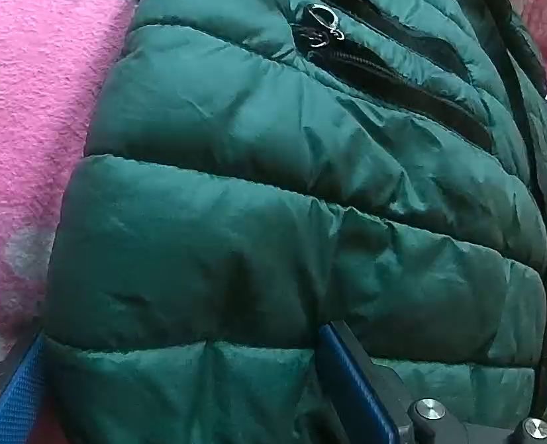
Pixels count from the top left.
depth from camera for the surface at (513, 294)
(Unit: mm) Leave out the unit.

144

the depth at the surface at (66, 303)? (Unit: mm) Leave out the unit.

80

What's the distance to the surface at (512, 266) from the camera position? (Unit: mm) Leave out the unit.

146

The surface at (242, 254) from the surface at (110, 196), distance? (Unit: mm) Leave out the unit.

33

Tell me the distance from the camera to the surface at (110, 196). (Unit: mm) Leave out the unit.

84

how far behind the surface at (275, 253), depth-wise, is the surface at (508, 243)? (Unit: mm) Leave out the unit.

48

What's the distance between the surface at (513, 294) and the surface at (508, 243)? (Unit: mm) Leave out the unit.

20

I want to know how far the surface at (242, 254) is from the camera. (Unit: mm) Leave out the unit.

96

